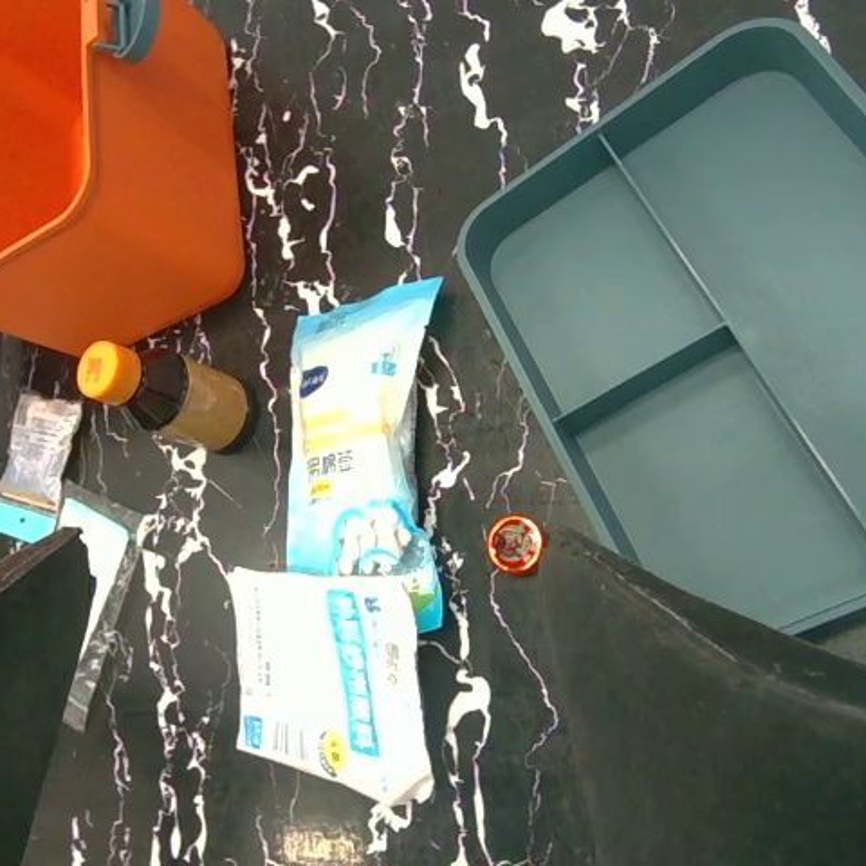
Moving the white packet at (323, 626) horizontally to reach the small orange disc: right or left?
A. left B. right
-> B
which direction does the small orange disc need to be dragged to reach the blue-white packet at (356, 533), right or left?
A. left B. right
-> A
